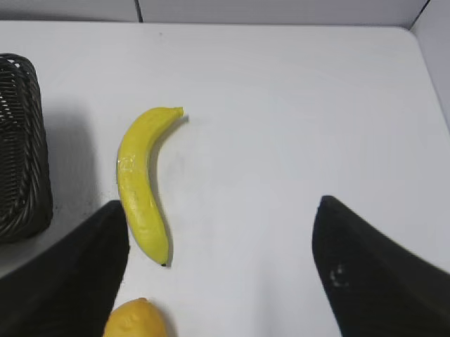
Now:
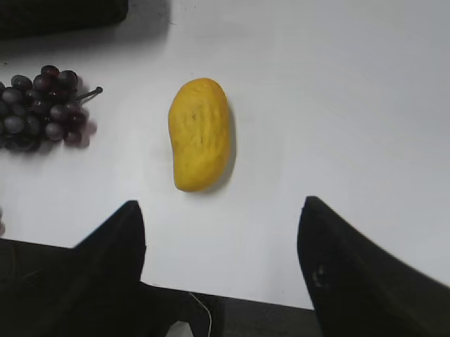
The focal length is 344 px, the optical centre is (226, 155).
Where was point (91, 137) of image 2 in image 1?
out of view
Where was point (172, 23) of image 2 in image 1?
hidden
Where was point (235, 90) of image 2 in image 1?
[177, 298]
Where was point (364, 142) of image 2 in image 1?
out of view
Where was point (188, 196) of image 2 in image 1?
out of view
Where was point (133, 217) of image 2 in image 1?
on the gripper
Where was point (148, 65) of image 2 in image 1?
hidden
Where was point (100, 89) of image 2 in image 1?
hidden
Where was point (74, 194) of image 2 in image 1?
out of view
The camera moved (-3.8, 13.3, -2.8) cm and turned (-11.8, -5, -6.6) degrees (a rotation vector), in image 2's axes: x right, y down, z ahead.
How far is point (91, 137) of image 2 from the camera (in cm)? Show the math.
In image 1: out of view, so can't triangulate
Estimated depth: about 37.6 cm
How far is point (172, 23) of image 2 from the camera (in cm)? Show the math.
In image 1: hidden, so can't triangulate
Estimated depth: about 40.1 cm
